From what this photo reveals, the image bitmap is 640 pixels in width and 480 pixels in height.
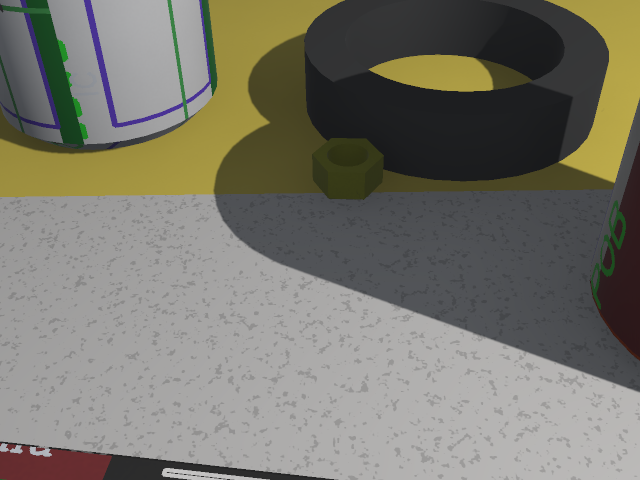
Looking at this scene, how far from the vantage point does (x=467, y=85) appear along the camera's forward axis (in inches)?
11.13

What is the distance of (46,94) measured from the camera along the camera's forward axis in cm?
23.3

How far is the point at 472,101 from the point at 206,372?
0.379 ft

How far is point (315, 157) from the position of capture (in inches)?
8.94

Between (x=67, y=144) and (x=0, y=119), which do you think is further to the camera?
(x=0, y=119)

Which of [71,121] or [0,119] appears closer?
[71,121]

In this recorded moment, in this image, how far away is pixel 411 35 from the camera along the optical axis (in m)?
0.297

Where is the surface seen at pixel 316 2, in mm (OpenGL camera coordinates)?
(-2, 112, -348)

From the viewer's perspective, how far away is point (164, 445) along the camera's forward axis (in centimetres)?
16.0

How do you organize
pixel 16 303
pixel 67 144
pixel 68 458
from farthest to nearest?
pixel 67 144
pixel 16 303
pixel 68 458

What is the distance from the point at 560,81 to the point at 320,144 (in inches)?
3.16

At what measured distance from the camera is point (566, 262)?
203 millimetres

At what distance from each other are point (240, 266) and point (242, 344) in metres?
0.029

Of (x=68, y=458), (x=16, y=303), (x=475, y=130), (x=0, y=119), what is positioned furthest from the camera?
(x=0, y=119)

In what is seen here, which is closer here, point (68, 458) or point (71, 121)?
point (68, 458)

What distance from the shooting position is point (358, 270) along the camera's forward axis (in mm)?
202

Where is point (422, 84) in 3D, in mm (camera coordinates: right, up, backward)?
(40, 60, -284)

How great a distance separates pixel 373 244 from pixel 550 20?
0.402 ft

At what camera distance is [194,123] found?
264mm

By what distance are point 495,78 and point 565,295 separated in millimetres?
122

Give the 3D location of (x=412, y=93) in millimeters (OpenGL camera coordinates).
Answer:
(29, 46, -229)

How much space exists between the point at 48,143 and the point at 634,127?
0.618 ft

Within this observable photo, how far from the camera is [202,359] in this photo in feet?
0.585
